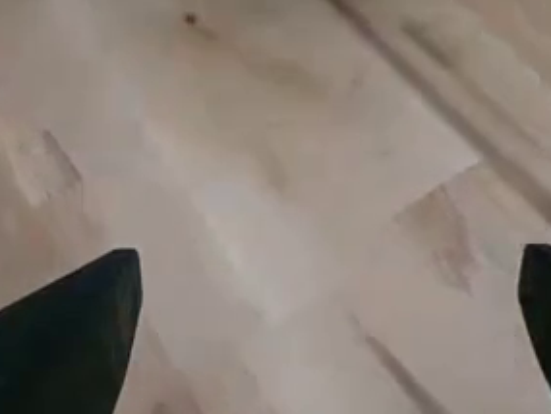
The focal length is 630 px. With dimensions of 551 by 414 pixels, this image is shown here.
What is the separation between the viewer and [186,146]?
21.3 cm

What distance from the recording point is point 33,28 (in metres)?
0.24

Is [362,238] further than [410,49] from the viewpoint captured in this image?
No

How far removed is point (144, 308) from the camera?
0.18m

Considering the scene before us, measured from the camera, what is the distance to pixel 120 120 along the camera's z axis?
21.9 cm

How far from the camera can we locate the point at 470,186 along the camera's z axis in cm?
20.6

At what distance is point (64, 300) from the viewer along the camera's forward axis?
3.26 inches

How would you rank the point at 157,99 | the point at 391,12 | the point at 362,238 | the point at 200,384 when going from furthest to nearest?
1. the point at 391,12
2. the point at 157,99
3. the point at 362,238
4. the point at 200,384

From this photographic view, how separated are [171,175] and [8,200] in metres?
0.05

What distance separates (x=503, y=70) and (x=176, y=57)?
0.402 feet

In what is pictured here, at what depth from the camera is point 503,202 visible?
8.01 inches

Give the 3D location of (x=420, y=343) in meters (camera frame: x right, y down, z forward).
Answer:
(0.041, 0.038, 0.181)

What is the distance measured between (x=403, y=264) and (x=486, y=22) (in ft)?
0.37

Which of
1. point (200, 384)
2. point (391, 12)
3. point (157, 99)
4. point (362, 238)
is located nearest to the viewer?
point (200, 384)

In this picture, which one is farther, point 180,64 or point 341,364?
point 180,64

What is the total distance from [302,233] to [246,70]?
7.0 cm

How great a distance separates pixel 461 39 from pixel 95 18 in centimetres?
14.4

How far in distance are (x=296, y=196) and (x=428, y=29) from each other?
0.301 feet

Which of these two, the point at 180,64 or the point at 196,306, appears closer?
the point at 196,306

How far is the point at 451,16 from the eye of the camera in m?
0.24

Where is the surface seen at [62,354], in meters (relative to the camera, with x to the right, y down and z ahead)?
(-0.026, 0.018, 0.077)

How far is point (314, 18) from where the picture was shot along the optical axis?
24.4cm

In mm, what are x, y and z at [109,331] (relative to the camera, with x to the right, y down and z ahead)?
(-24, 18, 91)
